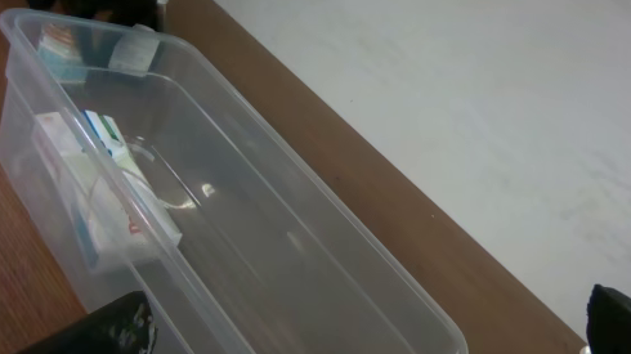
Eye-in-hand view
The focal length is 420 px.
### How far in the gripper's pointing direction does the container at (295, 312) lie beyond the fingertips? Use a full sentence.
The along-axis distance from the fingertips to the container at (295, 312) works out to 6.6 inches.

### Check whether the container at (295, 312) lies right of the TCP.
No

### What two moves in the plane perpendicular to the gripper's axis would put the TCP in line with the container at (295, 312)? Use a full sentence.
The sideways and vertical offset from the gripper's axis to the container at (295, 312) is 1.8 inches to the left and 6.4 inches down.

